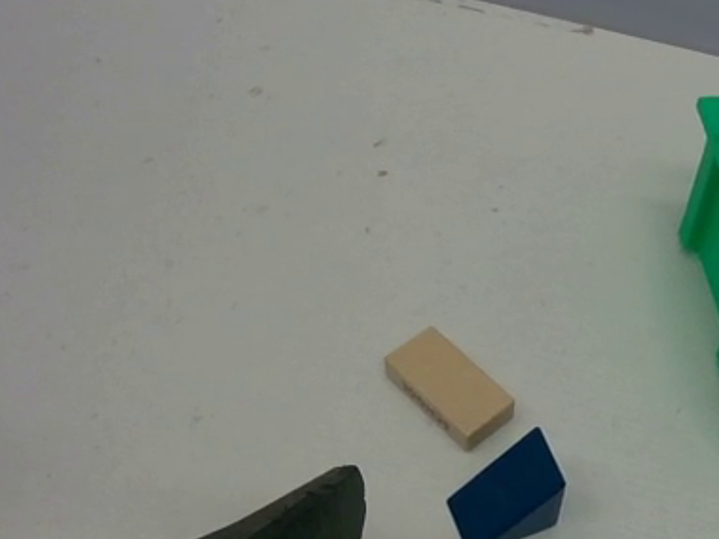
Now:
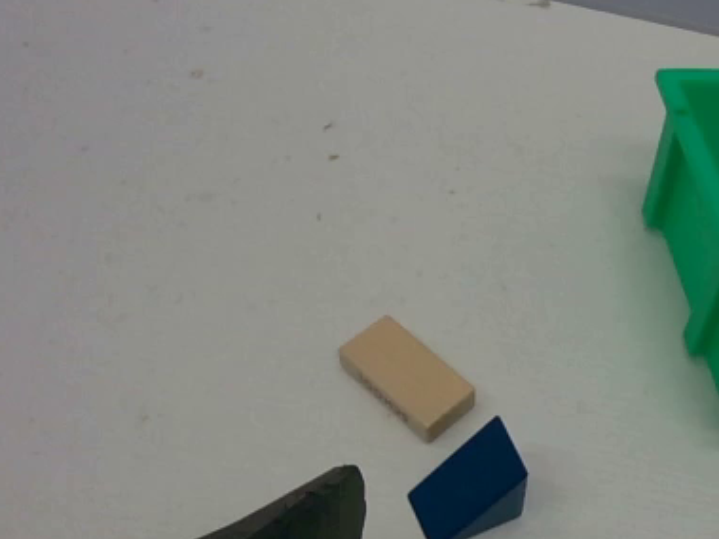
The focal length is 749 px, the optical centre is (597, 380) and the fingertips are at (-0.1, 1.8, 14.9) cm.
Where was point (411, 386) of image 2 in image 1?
[453, 396]
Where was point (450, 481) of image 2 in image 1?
[488, 488]
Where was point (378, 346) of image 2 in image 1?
[422, 356]
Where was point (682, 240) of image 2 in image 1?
[718, 262]
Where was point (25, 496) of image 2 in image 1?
[86, 487]
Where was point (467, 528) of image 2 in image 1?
[504, 535]
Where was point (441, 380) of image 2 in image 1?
[482, 391]
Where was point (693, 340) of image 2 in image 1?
out of view
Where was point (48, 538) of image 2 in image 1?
[107, 528]
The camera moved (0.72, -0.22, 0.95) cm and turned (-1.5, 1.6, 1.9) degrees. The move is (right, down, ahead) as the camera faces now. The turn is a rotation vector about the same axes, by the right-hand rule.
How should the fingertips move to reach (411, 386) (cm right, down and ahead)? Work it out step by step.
Same point in image 1: (453, 396)
Lens distortion: small
With the camera's turn undone = (453, 396) rotated by (1.5, -1.6, -1.9) degrees = (432, 382)
Parallax in x = 432 - 411 = 21 px
Pixels from centre = 432 - 597 = -165 px
Depth = (focal length * move right - pixels from centre * move ahead) / parallax = (749 * 0.72 - (-165) * 0.95) / 21 = (539.28 - (-156.75)) / 21 = 696.03 / 21 = 33.1 cm
Right of the camera = (x - centre x) * depth / focal length = (411 - 597) * 33.1 / 749 = -8.2 cm
Down from the camera = (y - centre y) * depth / focal length = (386 - 380) * 33.1 / 749 = 0.3 cm
Offset = (right, down, depth) - fingertips = (-8.2, 0.3, 33.1) - (-0.1, 1.8, 14.9) = (-8.1, -1.5, 18.2) cm
Between the fingers? no
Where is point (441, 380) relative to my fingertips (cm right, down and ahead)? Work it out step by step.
Same point in image 1: (482, 391)
Lens distortion: small
With the camera's turn undone = (482, 391) rotated by (1.5, -1.6, -1.9) degrees = (461, 376)
Parallax in x = 461 - 441 = 20 px
Pixels from centre = 461 - 597 = -136 px
Depth = (focal length * move right - pixels from centre * move ahead) / parallax = (749 * 0.72 - (-136) * 0.95) / 20 = (539.28 - (-129.2)) / 20 = 668.48 / 20 = 33.4 cm
Right of the camera = (x - centre x) * depth / focal length = (441 - 597) * 33.4 / 749 = -7.0 cm
Down from the camera = (y - centre y) * depth / focal length = (380 - 380) * 33.4 / 749 = 0.0 cm
Offset = (right, down, depth) - fingertips = (-7.0, 0.0, 33.4) - (-0.1, 1.8, 14.9) = (-6.9, -1.8, 18.5) cm
Between the fingers? no
